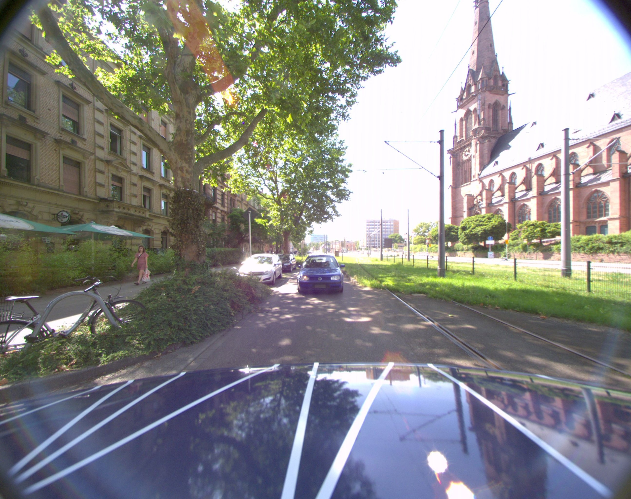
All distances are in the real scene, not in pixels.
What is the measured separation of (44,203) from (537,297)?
23.4 meters

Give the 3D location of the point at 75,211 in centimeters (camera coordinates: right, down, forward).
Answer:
(-1526, -258, 1399)

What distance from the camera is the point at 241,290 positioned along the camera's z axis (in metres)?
6.56

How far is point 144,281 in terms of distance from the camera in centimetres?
1008

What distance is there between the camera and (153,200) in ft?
67.9

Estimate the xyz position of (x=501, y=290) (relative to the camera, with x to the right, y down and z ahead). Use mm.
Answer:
(6908, 1435, 8302)

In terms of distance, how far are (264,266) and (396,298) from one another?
250 inches

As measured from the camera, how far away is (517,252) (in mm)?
33447

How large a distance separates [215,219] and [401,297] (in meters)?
32.3

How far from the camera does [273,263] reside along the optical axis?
37.1 feet

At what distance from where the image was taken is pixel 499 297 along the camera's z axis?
696 cm

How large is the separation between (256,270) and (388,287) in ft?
19.6

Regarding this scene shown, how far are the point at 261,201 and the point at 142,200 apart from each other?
31.1 metres

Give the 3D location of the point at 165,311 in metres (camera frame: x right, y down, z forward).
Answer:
(-2.85, 1.13, 4.19)

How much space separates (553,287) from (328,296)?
31.2 ft

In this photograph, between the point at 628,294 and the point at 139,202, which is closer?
the point at 628,294

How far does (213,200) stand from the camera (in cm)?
3321

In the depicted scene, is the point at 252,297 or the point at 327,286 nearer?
the point at 252,297

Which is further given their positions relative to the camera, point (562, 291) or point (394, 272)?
point (394, 272)

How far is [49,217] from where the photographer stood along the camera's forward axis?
12.7 metres

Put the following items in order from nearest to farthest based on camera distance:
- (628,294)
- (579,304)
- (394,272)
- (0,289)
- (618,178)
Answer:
(579,304) < (0,289) < (628,294) < (394,272) < (618,178)

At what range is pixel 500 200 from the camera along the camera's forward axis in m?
51.3

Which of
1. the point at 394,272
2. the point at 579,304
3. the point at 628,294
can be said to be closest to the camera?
the point at 579,304
